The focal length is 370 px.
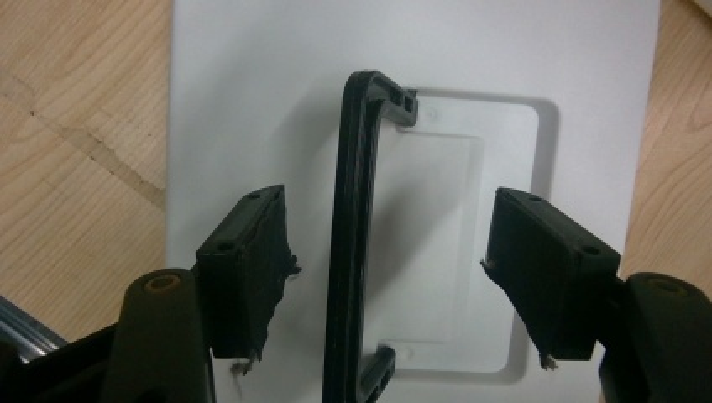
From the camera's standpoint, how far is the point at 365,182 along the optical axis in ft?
0.266

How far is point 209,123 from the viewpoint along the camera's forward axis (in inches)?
5.84

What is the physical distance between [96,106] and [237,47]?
0.068 m

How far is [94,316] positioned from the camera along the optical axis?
0.168 meters

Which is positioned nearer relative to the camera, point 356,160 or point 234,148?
point 356,160

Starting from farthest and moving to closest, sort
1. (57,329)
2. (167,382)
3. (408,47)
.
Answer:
(57,329)
(408,47)
(167,382)

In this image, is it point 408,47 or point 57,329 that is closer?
point 408,47

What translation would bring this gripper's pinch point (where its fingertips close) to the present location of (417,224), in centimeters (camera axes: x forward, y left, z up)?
(4.4, -1.7, -0.2)

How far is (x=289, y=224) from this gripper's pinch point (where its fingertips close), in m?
0.055

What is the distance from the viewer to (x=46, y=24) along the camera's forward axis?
0.505ft

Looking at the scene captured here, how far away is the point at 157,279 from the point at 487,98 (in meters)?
0.138

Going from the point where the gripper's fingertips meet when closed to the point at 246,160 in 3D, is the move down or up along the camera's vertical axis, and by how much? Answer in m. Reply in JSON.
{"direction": "up", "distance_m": 0.024}

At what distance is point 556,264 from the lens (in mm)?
75

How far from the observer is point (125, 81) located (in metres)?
0.157

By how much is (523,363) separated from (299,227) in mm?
116

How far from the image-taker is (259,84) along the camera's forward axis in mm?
148

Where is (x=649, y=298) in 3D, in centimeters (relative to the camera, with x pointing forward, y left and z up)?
(6.3, -5.1, -1.7)

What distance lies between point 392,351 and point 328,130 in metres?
0.099

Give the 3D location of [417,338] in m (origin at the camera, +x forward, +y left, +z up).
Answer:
(0.161, -0.027, -0.061)

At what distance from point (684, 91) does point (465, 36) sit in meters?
0.102

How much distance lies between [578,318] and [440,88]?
4.11 inches

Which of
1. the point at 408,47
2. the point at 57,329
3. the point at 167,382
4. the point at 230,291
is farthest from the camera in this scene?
the point at 57,329

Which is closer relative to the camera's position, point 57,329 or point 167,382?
point 167,382

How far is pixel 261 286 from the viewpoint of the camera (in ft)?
0.267

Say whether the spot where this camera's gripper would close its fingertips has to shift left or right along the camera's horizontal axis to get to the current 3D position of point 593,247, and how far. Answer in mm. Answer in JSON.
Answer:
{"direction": "right", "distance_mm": 37}

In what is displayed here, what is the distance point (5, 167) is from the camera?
0.160 metres

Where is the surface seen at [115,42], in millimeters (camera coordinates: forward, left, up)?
(155, 103, 68)
